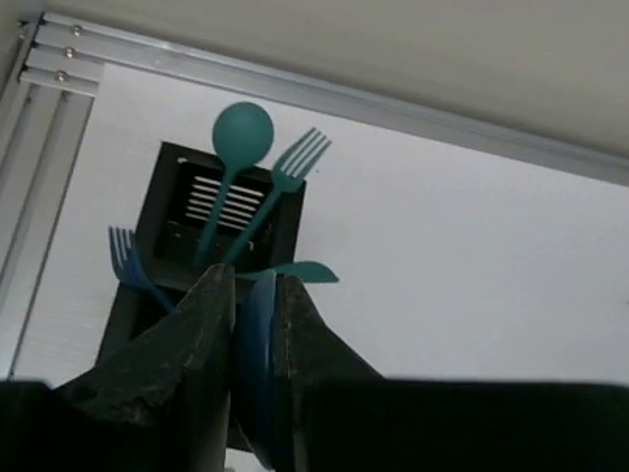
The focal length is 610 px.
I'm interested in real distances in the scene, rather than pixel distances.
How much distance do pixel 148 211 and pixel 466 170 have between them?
382 mm

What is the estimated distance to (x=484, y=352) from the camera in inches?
22.82

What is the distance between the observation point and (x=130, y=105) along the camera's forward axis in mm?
569

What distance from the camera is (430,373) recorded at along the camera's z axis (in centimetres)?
55.5

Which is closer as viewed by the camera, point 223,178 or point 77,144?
point 223,178

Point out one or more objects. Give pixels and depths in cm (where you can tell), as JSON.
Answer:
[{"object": "teal spoon", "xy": [242, 130], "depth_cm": 40.0}, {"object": "blue utensil", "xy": [262, 343]}, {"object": "black bin", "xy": [190, 198], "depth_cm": 46.1}, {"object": "teal fork", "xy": [301, 154], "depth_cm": 41.6}, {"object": "blue fork", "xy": [126, 254], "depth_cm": 35.3}]

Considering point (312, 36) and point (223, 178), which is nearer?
point (223, 178)

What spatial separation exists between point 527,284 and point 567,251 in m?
0.070

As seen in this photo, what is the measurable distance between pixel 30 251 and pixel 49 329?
72mm

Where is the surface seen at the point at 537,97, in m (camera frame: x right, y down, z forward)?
(0.241, -0.150, 0.668)

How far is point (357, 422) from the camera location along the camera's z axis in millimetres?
33

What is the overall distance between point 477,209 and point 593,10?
0.213m

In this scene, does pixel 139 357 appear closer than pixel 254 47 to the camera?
Yes

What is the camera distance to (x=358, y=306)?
1.835 ft

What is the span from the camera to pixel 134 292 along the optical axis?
14.46 inches

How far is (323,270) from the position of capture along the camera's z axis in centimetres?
36.8

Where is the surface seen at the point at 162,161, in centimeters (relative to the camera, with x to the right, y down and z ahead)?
(-10.4, -5.1, 41.1)

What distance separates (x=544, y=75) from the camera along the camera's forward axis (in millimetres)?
636
